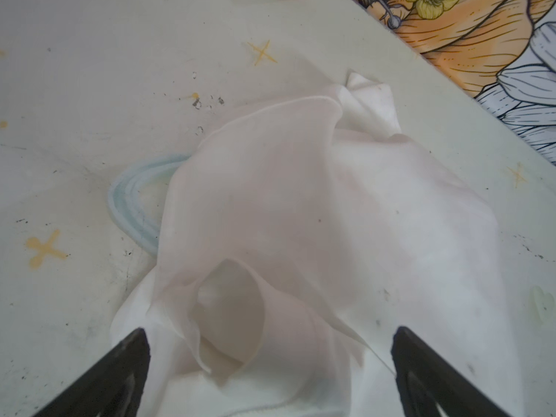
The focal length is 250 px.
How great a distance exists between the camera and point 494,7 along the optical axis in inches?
9.88

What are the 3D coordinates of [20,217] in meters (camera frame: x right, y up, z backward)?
(-0.165, -0.005, -0.157)

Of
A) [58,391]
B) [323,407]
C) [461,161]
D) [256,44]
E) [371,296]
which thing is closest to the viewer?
[323,407]

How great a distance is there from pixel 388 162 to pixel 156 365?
179 millimetres

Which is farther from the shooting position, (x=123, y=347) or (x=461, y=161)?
(x=461, y=161)

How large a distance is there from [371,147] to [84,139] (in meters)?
0.20

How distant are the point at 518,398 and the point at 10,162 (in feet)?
1.08

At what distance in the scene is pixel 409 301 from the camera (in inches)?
5.17

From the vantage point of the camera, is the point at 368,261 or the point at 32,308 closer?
the point at 368,261

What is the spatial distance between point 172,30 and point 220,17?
0.05m

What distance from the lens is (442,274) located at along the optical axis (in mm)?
139

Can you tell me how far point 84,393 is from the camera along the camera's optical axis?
0.07 meters

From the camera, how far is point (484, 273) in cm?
14.6

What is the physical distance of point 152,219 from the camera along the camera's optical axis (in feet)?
0.59

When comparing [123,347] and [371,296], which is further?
[371,296]

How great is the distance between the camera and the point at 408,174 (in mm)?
146

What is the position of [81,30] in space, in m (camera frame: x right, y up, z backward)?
(-0.152, 0.129, -0.186)

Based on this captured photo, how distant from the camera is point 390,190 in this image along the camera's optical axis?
142 mm

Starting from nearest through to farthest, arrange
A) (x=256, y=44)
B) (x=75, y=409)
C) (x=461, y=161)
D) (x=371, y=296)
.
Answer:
(x=75, y=409)
(x=371, y=296)
(x=256, y=44)
(x=461, y=161)

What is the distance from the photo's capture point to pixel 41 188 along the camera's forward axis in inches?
6.40

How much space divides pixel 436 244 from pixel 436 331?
0.139ft

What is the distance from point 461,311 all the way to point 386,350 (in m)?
0.05

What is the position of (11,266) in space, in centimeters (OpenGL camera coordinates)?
(-16.5, -3.4, -15.2)
